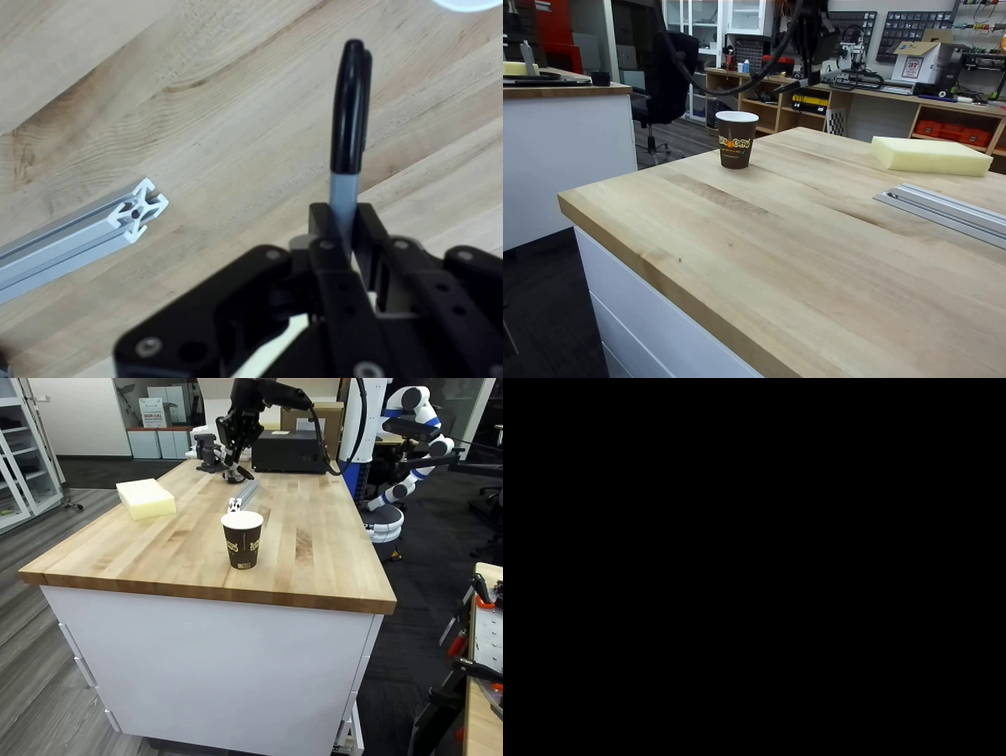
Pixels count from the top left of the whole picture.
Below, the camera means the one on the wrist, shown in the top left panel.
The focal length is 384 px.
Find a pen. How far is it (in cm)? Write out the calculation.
Pixel: (345, 147)
Endpoints: (331, 146), (365, 149)
Apparent size = √((365 - 331)² + (149 - 146)²) = 34 px
True size ≈ 1.4 cm
Distance from the camera = focal length × true size / apparent size = 384 × 1.4 / 34 = 15.8 cm
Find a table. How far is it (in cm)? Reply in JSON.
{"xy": [251, 132], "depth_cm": 35.0}
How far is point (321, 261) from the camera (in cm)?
11.7
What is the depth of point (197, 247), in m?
0.43
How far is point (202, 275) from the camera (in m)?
0.46
